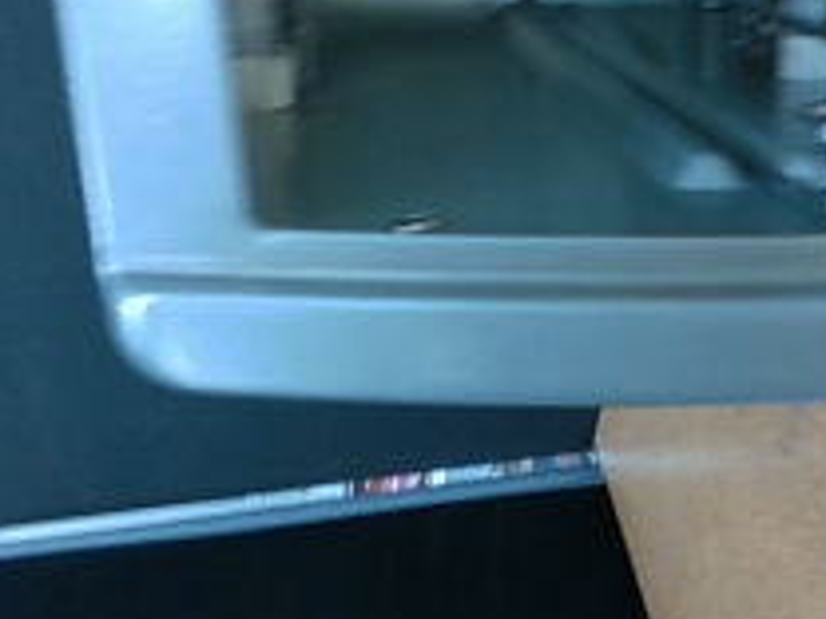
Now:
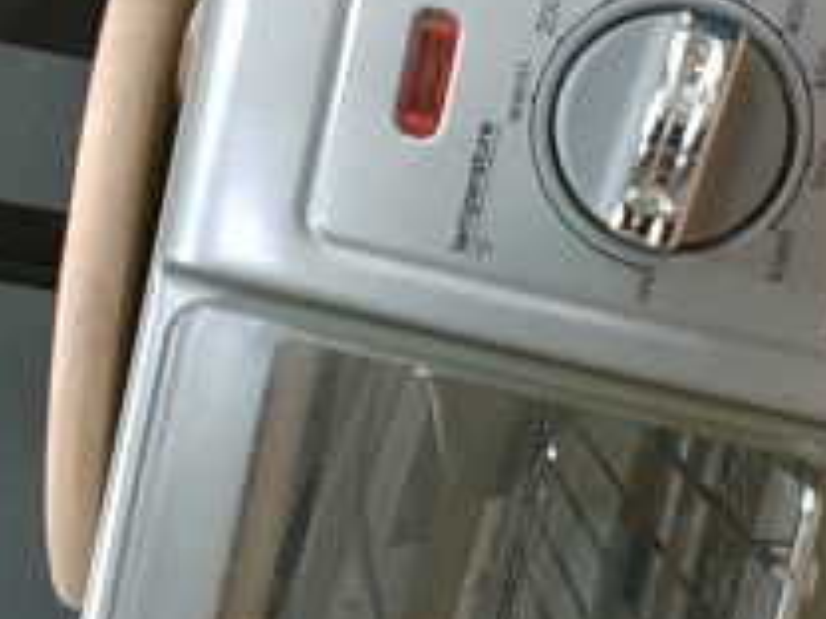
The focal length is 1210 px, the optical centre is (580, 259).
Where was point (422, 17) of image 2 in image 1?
out of view
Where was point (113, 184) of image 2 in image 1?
out of view
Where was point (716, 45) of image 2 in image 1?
out of view
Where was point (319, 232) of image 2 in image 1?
out of view
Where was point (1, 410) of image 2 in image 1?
out of view
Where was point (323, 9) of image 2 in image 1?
out of view
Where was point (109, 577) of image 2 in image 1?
out of view
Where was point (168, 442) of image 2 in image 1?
out of view
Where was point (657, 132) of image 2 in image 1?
out of view
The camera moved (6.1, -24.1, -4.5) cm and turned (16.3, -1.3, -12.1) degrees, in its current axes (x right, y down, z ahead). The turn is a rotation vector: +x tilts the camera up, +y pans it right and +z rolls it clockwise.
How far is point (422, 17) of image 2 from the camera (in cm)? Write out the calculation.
Same point in image 1: out of view, so can't triangulate
Depth ≈ 18.7 cm
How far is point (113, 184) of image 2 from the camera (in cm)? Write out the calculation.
Same point in image 1: out of view, so can't triangulate
Depth ≈ 23.5 cm
